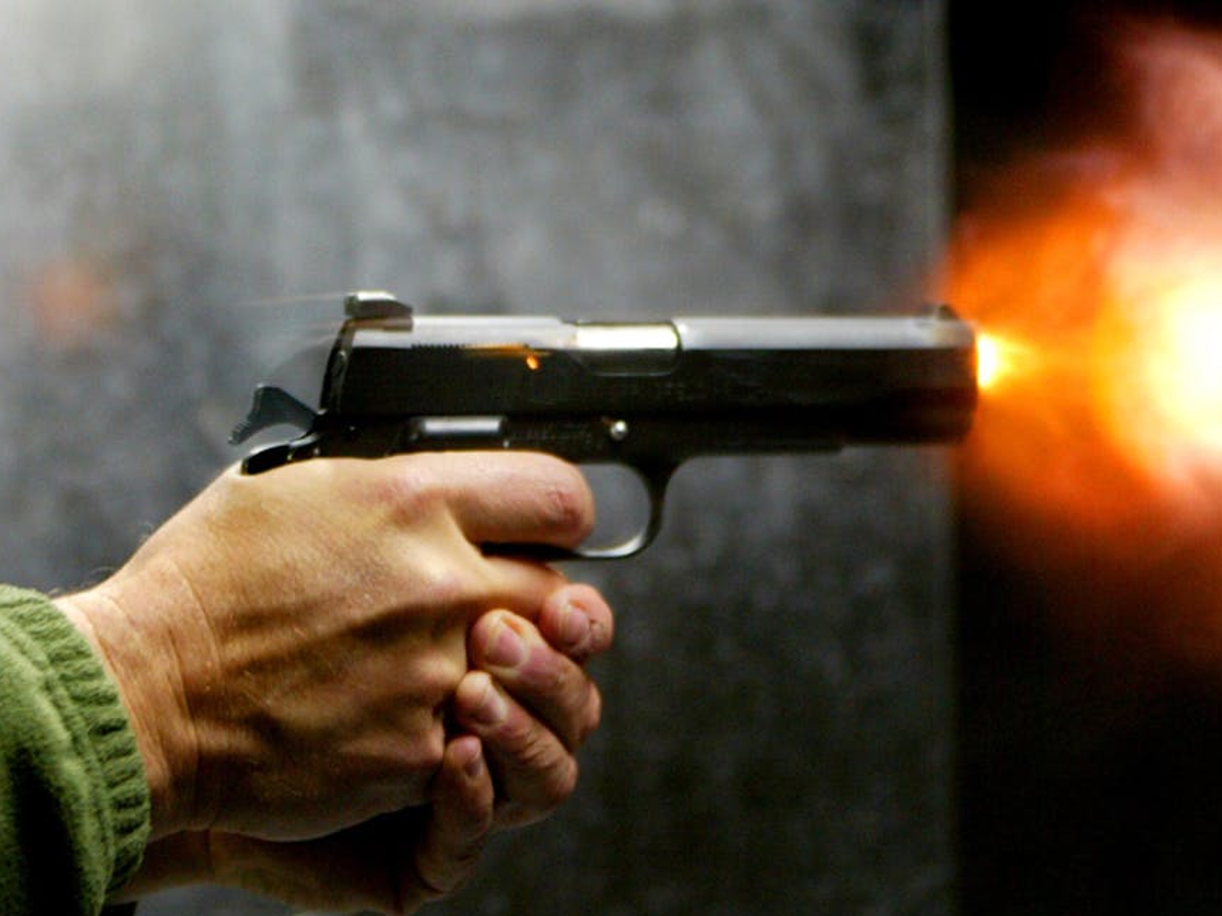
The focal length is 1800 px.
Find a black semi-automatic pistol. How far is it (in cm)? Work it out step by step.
Pixel: (623, 388)
Edges: (252, 403), (970, 378)
Size in the image = √((970 − 252)² + (403 − 378)²) = 718 px
Physical size ≈ 21.1 cm
Depth = focal length × physical size ÷ size in the image = 1800 × 21.1 ÷ 718 = 52.9 cm
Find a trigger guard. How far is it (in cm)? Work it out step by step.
Pixel: (648, 530)
Edges: (601, 559), (675, 465)
Size in the image = √((675 − 601)² + (559 − 465)²) = 120 px
Physical size ≈ 3.6 cm
Depth = focal length × physical size ÷ size in the image = 1800 × 3.6 ÷ 120 = 54.0 cm
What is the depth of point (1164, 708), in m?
0.71
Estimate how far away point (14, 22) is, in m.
0.63
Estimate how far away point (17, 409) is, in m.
0.64
